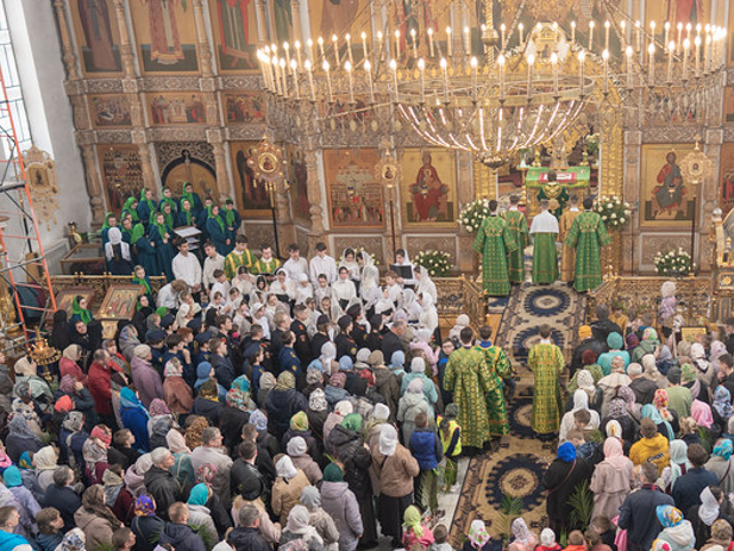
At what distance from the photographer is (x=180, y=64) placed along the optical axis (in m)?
19.5

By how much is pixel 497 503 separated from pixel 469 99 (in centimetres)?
503

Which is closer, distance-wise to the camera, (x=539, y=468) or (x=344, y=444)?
(x=344, y=444)

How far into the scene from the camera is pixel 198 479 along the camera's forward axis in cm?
864

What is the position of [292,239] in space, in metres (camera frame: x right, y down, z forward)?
(-1.54, -0.74, 19.69)

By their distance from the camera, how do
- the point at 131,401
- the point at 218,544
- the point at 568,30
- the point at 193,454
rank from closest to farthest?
the point at 218,544
the point at 193,454
the point at 131,401
the point at 568,30

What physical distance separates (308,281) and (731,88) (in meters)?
8.70

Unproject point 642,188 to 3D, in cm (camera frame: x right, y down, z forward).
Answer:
(536, -170, 1715)

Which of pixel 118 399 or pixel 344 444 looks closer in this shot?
pixel 344 444

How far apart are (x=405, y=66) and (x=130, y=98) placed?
11.5 m

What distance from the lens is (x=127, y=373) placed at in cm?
1183

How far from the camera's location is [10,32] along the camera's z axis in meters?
19.3

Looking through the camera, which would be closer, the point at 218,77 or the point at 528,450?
the point at 528,450

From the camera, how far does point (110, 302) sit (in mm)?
15611

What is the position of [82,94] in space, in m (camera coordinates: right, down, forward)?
(-5.76, -3.69, 19.92)

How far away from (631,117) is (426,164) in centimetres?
413

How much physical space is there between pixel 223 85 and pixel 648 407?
13143 mm

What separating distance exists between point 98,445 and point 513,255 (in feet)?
30.0

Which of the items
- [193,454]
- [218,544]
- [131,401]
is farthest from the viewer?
[131,401]

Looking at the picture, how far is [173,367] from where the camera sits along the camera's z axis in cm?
1089

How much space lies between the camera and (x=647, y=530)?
7.34m

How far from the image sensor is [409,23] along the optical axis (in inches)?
689

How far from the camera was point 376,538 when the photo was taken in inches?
383
